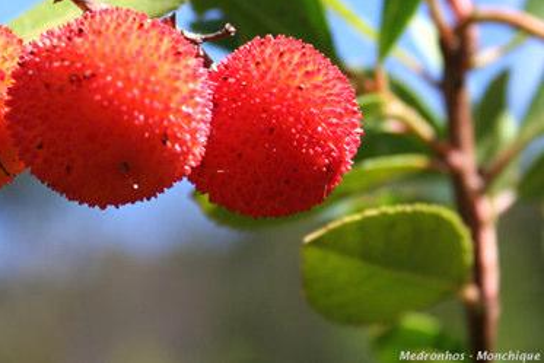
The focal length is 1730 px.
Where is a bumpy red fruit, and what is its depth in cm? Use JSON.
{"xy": [110, 108], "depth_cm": 15.5}
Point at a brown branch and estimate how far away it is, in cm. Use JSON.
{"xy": [468, 164], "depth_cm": 23.0}
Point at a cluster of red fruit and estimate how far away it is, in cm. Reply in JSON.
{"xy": [115, 112], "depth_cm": 15.5}
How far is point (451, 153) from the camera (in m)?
0.23
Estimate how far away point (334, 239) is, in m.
0.20
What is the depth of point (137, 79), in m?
0.16
